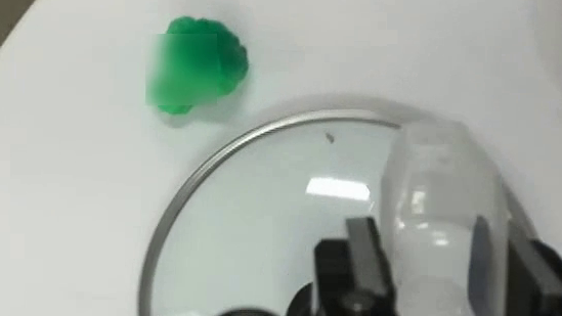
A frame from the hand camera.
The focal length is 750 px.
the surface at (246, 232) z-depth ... 0.465 m
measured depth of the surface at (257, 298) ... 0.464 m
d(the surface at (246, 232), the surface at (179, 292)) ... 0.058 m
